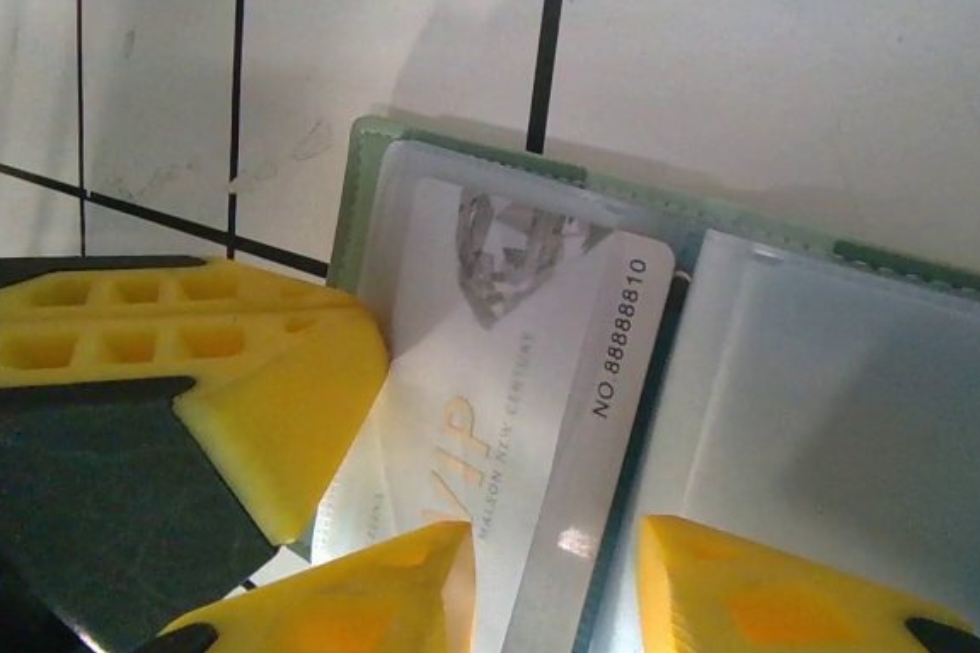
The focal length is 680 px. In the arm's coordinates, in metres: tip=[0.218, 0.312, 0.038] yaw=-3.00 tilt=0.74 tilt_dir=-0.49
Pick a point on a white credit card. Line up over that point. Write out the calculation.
White credit card: pixel (525, 307)
Spot straight below the gripper: (610, 520)
Offset right in the image ≈ -0.015 m
Offset up in the image ≈ 0.034 m
Image right, in the arm's axes = (cos(yaw), sin(yaw)) = (cos(-3.00), sin(-3.00)) = (-0.990, -0.141)
Image up, in the arm's axes = (-sin(yaw), cos(yaw)) = (0.141, -0.990)
Move = offset right · image right + offset up · image up = -0.015 · (-0.990, -0.141) + 0.034 · (0.141, -0.990) = (0.020, -0.032) m
Goal = tip + move = (0.218, 0.312) + (0.020, -0.032) = (0.238, 0.280) m
Length of the move = √(0.020² + (-0.032)²) = 0.038 m
Lined up before moving (within 0.02 m)? 0.038 ≥ 0.02, so no
